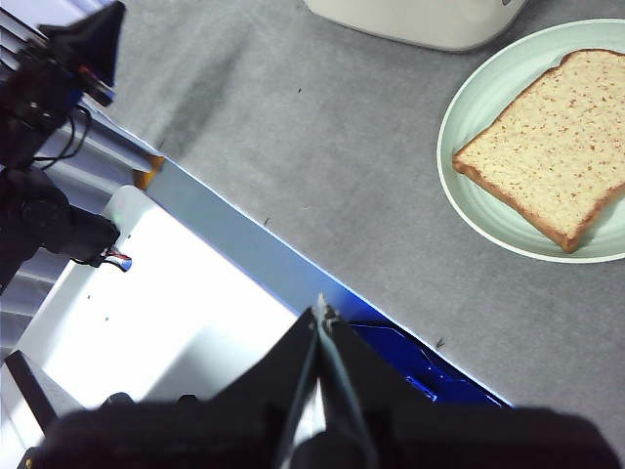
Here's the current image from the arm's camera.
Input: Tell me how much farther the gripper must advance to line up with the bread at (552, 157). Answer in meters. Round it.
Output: Roughly 0.21 m.
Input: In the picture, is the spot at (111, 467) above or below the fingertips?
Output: Below.
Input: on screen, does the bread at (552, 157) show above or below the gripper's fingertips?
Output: Above.
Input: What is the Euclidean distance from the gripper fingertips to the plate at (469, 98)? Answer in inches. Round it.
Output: Roughly 12 in.
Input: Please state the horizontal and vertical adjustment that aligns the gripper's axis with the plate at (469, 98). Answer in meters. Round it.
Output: 0.13 m right / 0.04 m up.
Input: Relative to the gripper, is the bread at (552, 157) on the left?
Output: No.
